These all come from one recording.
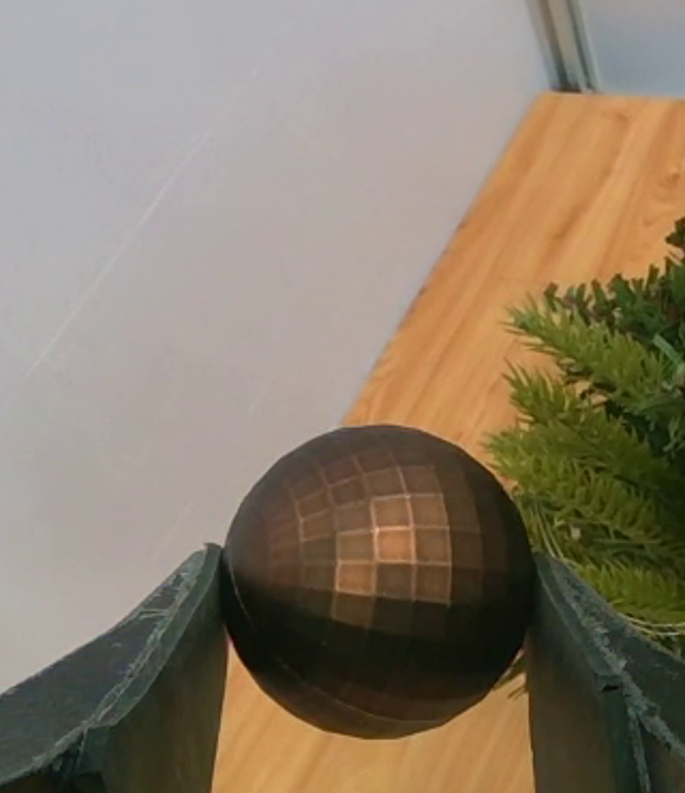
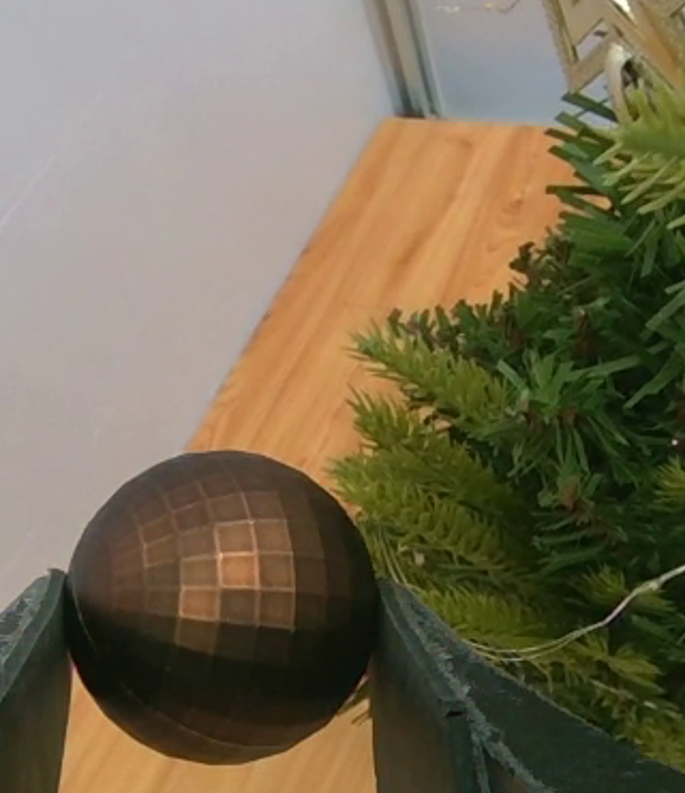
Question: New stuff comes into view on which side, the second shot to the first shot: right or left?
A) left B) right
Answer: A

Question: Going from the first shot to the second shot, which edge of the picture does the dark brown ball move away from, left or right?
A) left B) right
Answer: B

